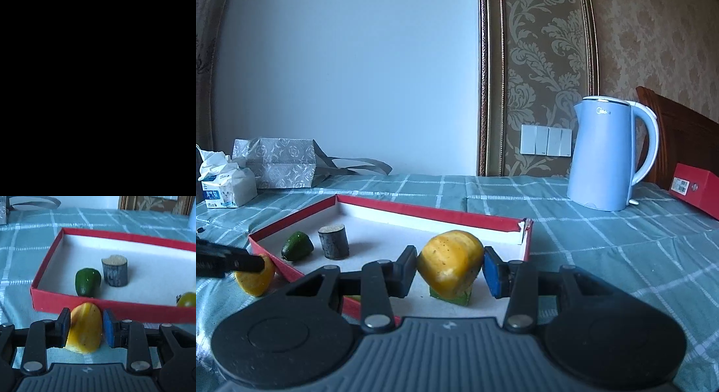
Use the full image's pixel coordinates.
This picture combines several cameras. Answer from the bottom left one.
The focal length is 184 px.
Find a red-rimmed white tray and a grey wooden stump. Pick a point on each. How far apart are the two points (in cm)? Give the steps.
Red-rimmed white tray: pixel (55, 294), depth ≈ 18.5 cm
Grey wooden stump: pixel (115, 271), depth ≈ 24.1 cm
Gap across the image ≈ 7.3 cm
Depth gap = 24.1 - 18.5 = 5.6 cm
Distance = √(gap across the image² + depth gap²) = √(7.3² + 5.6²) = 9.2 cm
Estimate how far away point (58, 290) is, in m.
0.24
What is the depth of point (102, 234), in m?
0.35
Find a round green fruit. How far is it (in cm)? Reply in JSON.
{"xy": [190, 300], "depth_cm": 19.8}
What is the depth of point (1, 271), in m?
0.26
